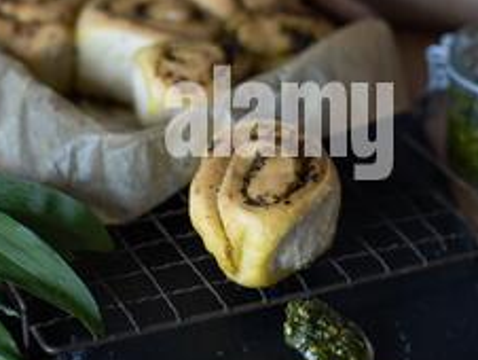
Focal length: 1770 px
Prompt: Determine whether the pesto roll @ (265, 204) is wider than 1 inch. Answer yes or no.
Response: yes

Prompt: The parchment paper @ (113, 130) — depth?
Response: 34.4 inches

